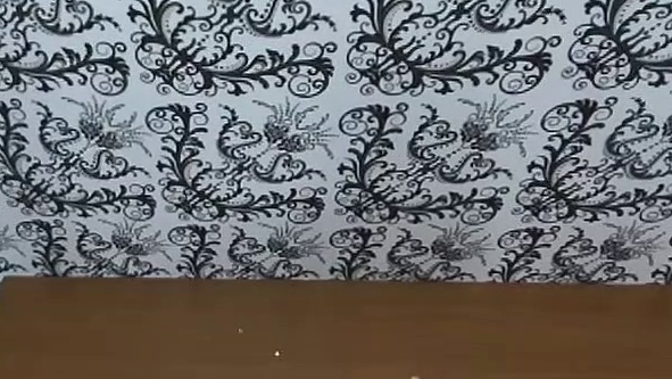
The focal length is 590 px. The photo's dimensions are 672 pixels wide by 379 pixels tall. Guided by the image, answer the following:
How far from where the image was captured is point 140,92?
0.708m

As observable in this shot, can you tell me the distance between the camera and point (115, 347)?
0.796 meters

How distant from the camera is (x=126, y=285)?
2.947ft

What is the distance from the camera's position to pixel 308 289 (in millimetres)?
909

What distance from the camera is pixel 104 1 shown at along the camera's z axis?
639 millimetres

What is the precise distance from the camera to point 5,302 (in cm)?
85.6

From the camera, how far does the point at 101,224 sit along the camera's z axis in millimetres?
841

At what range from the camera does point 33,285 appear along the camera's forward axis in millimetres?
885
